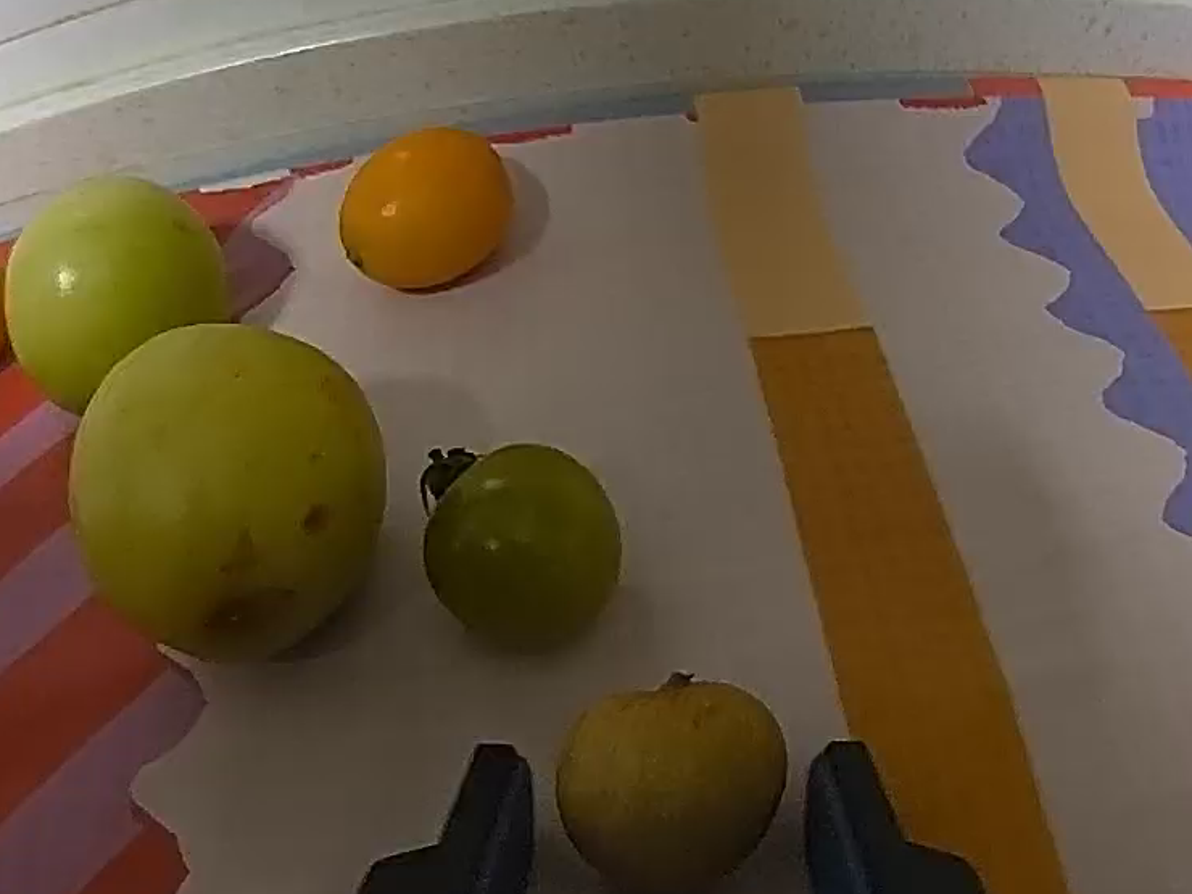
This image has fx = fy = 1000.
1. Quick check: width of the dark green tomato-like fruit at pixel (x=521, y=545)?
About 2.8 cm across.
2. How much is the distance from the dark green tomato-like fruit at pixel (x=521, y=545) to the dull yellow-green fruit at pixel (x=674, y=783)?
Around 4.2 cm, point to point.
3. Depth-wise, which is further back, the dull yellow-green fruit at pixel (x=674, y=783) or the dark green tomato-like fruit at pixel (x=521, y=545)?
The dark green tomato-like fruit is deeper.
